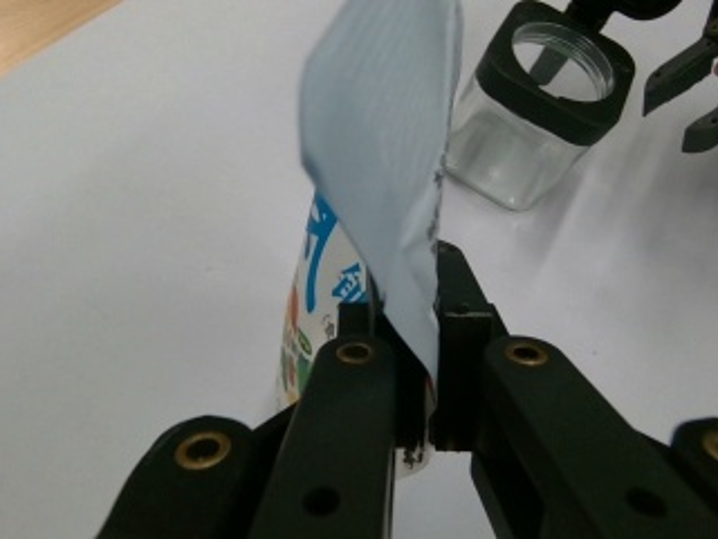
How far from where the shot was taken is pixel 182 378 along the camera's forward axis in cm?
21.8

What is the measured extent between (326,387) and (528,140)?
0.223 m

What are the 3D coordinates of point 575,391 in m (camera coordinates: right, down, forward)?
(0.030, 0.017, 0.066)

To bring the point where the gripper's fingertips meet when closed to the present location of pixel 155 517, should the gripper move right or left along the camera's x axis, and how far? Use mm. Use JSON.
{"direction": "left", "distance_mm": 31}

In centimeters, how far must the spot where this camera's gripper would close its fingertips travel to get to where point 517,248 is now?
19.5

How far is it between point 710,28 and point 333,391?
1.010 feet

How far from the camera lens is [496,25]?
382 mm

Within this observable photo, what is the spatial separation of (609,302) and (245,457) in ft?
0.913

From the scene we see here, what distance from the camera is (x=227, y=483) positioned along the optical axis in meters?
0.054

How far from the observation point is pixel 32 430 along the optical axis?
0.197m

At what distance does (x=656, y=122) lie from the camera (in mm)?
369

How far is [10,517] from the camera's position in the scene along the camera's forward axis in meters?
0.183

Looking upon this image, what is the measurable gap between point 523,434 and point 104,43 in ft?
1.083

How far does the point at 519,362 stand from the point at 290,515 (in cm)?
4.1

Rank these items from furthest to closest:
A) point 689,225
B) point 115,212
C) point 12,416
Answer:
point 689,225, point 115,212, point 12,416

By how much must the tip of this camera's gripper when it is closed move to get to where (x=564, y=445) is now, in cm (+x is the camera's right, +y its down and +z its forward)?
(1.4, 1.3, -5.7)

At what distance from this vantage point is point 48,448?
0.640 feet

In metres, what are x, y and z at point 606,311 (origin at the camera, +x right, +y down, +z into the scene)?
(0.145, 0.024, 0.282)

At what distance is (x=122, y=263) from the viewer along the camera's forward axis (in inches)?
9.27

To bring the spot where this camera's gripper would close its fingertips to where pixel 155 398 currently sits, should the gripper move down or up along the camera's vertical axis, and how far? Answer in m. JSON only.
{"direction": "down", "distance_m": 0.049}

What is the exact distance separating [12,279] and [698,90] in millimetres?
499

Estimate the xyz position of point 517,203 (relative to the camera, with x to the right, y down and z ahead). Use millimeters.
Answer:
(96, -40, 295)

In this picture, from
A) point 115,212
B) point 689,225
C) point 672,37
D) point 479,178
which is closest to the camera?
point 115,212

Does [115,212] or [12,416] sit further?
[115,212]

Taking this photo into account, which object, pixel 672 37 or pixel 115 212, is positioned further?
pixel 672 37

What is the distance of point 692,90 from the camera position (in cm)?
39.8

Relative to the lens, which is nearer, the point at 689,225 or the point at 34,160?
the point at 34,160
